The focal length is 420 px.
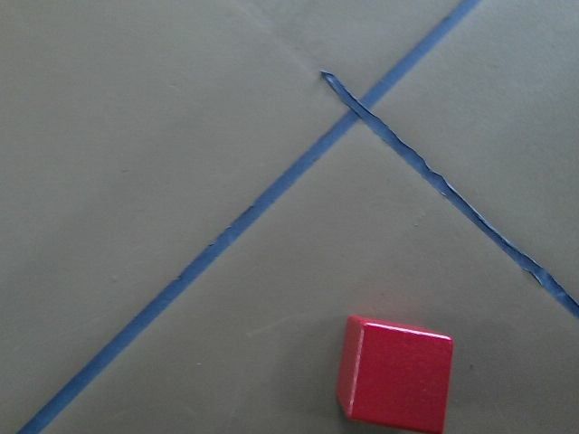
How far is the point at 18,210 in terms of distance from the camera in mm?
277

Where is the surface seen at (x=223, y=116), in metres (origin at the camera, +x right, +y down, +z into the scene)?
(-0.046, -0.071, 0.288)

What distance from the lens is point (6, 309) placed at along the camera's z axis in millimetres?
267

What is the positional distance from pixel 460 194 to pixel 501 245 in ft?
0.137

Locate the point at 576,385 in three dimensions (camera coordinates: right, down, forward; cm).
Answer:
(17.9, 10.4, 26.1)

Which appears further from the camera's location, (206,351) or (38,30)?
(38,30)

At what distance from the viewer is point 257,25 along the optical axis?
0.299m

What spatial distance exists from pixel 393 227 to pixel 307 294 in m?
0.072

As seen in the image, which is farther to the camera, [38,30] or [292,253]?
[38,30]

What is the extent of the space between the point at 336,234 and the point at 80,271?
0.167 meters

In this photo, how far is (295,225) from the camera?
0.277 meters

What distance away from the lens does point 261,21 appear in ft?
0.983

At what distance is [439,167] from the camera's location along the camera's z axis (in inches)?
11.16

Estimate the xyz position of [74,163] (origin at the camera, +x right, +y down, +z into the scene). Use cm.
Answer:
(-14.4, -3.8, 28.2)

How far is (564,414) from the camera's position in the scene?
259mm

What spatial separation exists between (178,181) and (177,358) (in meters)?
0.114

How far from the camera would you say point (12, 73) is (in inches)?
11.49

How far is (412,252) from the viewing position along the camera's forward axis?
0.274 meters

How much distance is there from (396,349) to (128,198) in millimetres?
191

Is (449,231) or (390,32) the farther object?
(390,32)

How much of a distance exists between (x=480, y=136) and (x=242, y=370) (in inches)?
8.71
